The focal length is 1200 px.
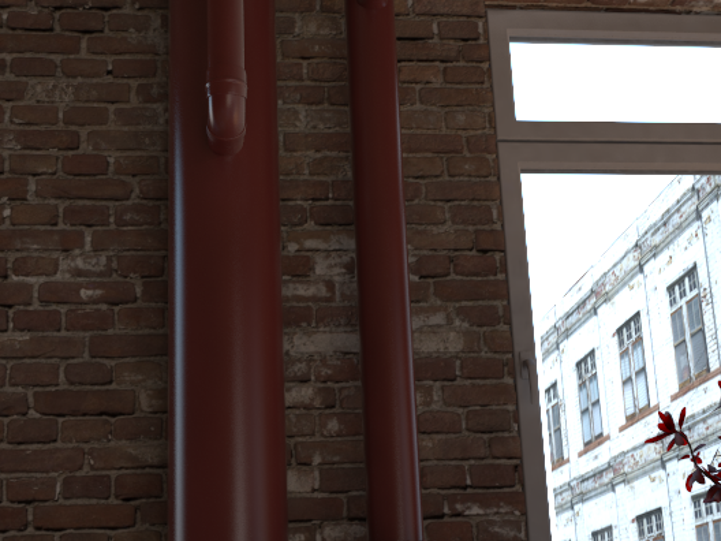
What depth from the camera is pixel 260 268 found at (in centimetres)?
266

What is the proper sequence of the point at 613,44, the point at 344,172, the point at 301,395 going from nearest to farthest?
the point at 301,395 < the point at 344,172 < the point at 613,44

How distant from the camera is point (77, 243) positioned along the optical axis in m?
2.92

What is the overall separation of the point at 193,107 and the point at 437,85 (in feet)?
2.40

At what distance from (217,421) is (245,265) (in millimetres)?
351

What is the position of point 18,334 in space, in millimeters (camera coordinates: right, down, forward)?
(-805, 150, 2843)

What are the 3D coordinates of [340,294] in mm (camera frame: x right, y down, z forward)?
(-48, 60, 2968)

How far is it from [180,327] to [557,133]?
4.03 feet

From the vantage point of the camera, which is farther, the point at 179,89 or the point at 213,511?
the point at 179,89

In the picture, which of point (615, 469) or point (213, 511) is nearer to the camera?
point (213, 511)

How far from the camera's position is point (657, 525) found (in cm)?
297

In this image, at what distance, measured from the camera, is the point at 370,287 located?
2.73 metres

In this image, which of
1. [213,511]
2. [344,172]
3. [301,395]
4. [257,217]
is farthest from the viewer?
[344,172]

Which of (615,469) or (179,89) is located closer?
(179,89)

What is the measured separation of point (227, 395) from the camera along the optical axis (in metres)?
2.53

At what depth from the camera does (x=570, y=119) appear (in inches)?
130

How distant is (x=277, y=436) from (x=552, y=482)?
0.79 meters

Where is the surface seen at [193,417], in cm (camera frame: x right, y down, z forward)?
(-35, 31, 253)

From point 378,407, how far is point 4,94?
4.09ft

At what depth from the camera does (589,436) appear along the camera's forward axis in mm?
3023

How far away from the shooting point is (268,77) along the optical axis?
2839mm

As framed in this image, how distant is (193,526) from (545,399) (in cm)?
102

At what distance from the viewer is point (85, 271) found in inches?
114
